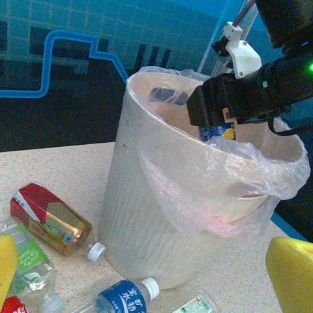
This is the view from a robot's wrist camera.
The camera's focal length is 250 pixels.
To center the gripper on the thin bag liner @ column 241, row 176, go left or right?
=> Right
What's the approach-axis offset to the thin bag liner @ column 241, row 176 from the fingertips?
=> 15.3 centimetres
